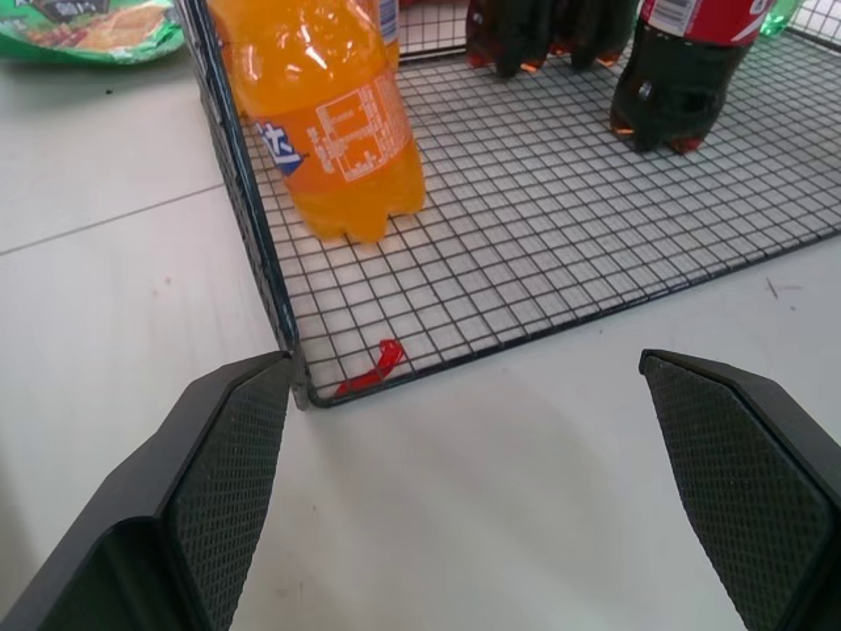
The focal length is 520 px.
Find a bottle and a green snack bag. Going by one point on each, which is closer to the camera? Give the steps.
Bottle: pixel (313, 79), depth ~ 19.1 cm
Green snack bag: pixel (62, 32), depth ~ 35.6 cm
Depths: 19.1 < 35.6
Closer to the camera: bottle
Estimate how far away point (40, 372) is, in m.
0.204
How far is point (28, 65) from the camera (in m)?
0.346
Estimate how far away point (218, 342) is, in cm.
21.2
